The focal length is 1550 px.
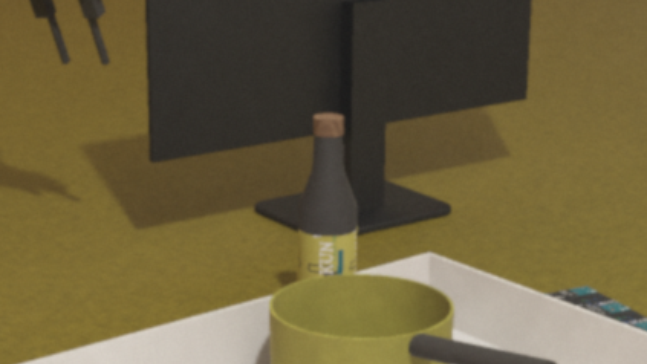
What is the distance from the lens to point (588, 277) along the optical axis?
1.78m

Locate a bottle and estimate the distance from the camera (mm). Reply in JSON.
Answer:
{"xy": [328, 207], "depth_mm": 1543}

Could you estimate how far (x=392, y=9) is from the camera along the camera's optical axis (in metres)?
1.97

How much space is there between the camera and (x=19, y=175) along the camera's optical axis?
85.54 inches

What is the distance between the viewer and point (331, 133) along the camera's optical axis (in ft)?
5.04

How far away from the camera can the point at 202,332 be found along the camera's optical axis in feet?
4.75

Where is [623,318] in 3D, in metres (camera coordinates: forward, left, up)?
(1.587, -0.310, -0.141)

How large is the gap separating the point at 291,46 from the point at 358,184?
0.669 ft

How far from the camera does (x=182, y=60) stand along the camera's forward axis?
180.7cm

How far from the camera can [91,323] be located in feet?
5.35

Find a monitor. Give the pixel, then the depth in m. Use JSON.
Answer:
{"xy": [334, 3], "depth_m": 1.918}

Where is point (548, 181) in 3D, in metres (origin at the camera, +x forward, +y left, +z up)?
(2.168, -0.316, 0.001)

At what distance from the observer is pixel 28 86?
2.71m
